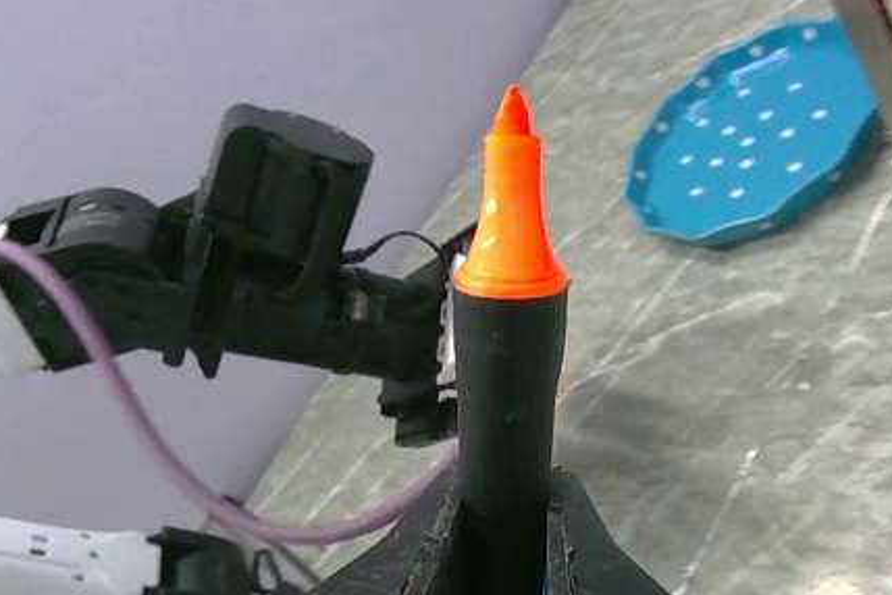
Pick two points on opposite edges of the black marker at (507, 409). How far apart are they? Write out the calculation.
Physical size ≈ 1.4 cm
Opposite edges: (458, 407), (553, 412)
Size in the image = √((553 - 458)² + (412 - 407)²) = 95 px
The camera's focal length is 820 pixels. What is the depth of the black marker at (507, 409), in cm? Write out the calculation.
Depth = focal length · physical size / size in the image = 820 · 1.4 / 95 = 12.1 cm
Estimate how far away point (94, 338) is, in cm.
36.3
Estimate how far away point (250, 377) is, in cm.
81.8
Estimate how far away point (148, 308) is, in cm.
36.7
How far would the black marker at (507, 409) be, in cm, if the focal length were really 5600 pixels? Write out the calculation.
Depth = focal length · physical size / size in the image = 5600 · 1.4 / 95 = 82.5 cm
